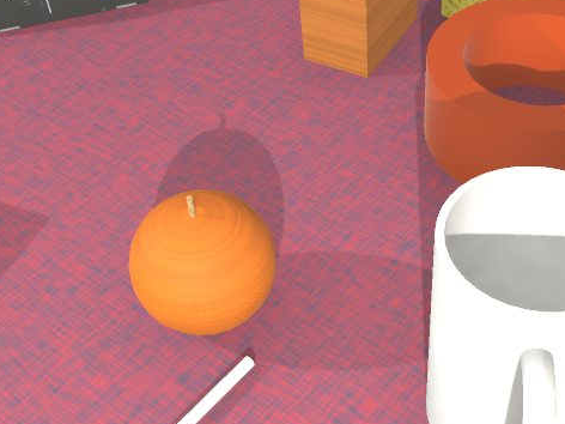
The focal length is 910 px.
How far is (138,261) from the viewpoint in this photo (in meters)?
0.378

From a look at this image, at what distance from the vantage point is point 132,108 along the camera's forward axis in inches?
20.57

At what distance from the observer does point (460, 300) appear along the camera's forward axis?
287 millimetres

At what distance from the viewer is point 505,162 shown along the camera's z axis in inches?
16.94

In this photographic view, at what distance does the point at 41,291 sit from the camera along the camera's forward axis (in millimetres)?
432

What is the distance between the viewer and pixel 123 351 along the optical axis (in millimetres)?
404

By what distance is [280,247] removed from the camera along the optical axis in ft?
1.440

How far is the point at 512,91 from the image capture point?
1.657 ft
